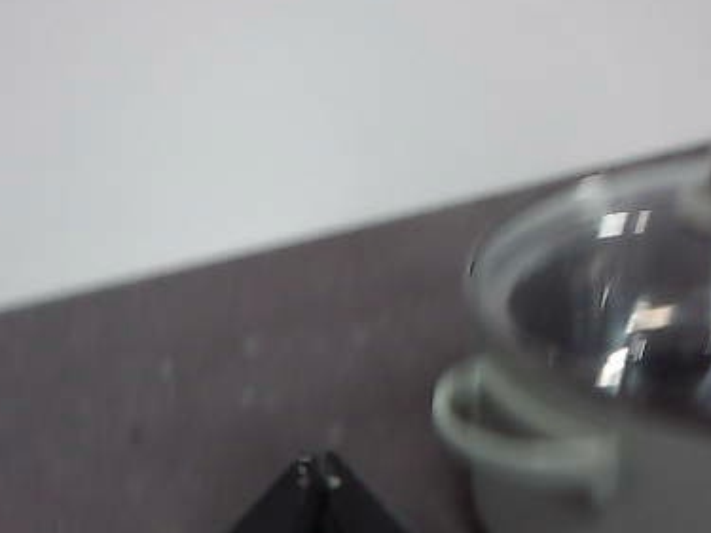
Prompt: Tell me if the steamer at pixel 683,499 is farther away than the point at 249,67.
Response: no

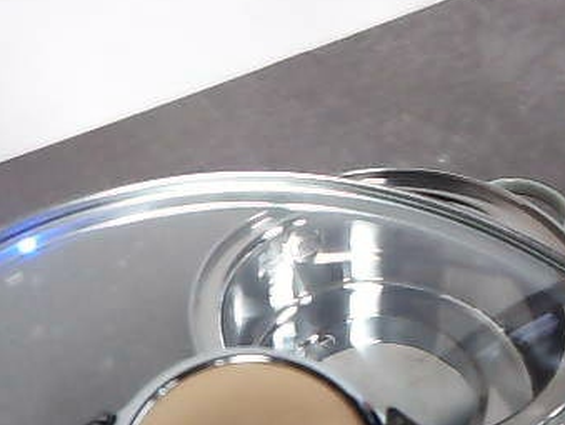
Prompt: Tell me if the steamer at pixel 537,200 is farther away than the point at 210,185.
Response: yes

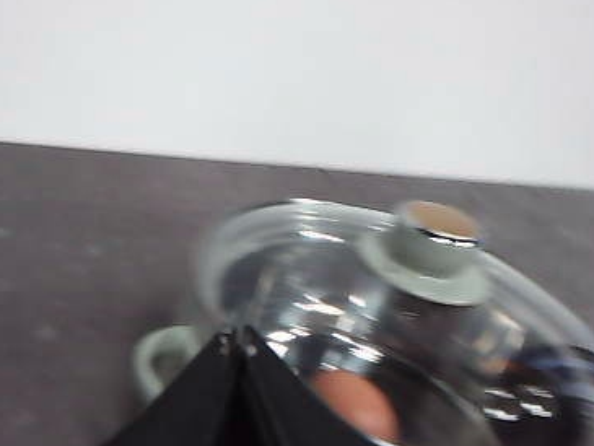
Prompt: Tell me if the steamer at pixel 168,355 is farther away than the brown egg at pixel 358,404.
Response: no

